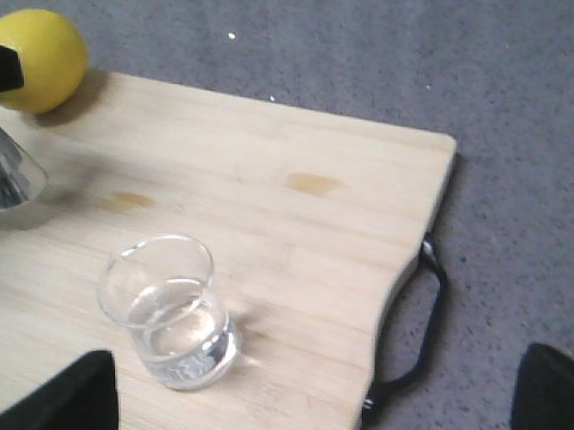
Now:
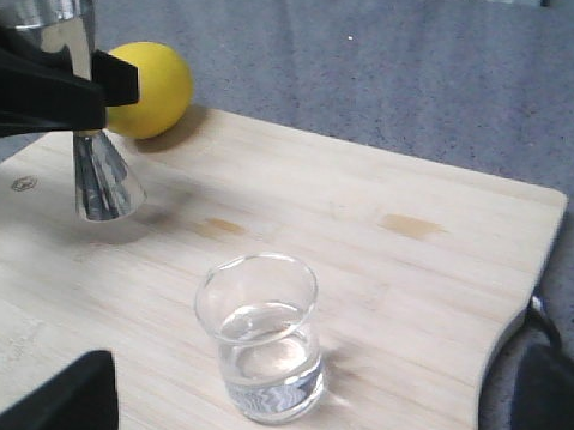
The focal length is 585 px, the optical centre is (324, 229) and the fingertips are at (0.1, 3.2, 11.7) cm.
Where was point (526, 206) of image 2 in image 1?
[419, 153]
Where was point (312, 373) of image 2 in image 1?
[222, 340]
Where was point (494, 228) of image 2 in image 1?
[389, 178]
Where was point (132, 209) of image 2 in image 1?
[34, 193]
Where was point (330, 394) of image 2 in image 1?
[242, 356]
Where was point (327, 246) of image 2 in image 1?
[235, 211]
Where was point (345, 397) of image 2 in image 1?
[256, 356]
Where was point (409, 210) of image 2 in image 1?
[311, 167]
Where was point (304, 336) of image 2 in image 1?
[211, 306]
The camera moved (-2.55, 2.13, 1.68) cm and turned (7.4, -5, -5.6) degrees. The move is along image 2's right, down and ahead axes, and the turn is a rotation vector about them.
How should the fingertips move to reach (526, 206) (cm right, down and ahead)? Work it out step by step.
Same point in image 1: (419, 153)
Lens distortion: small
With the camera's turn undone = (419, 153) rotated by (-7.4, 5, 5.6) degrees = (475, 240)
Disparity in x = 475 - 526 = -51 px
Pixels from centre = 475 - 324 = 151 px
Depth = (focal length * move right - pixels from centre * move ahead) / disparity = (585 * (-2.55) - 151 * 1.68) / (-51) = (-1491.75 - 253.68) / (-51) = -1745.43 / (-51) = 34.2 cm
Right of the camera = (x - centre x) * depth / focal length = (526 - 324) * 34.2 / 585 = 11.8 cm
Down from the camera = (y - centre y) * depth / focal length = (206 - 229) * 34.2 / 585 = -1.3 cm
Offset = (right, down, depth) - fingertips = (11.8, -1.3, 34.2) - (0.1, 3.2, 11.7) = (11.7, -4.5, 22.5) cm
If I closed now, would that point be between the fingertips? no
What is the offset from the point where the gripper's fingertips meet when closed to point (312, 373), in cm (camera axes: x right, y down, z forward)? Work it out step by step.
Same point in image 1: (222, 340)
Lens distortion: small
With the camera's turn undone = (222, 340) rotated by (-7.4, 5, 5.6) degrees = (257, 410)
Disparity in x = 257 - 312 = -55 px
Pixels from centre = 257 - 324 = -67 px
Depth = (focal length * move right - pixels from centre * move ahead) / disparity = (585 * (-2.55) - (-67) * 1.68) / (-55) = (-1491.75 - (-112.56)) / (-55) = -1379.19 / (-55) = 25.1 cm
Right of the camera = (x - centre x) * depth / focal length = (312 - 324) * 25.1 / 585 = -0.5 cm
Down from the camera = (y - centre y) * depth / focal length = (373 - 229) * 25.1 / 585 = 6.2 cm
Offset = (right, down, depth) - fingertips = (-0.5, 6.2, 25.1) - (0.1, 3.2, 11.7) = (-0.6, 3.0, 13.4) cm
If I closed now, would that point be between the fingertips? no
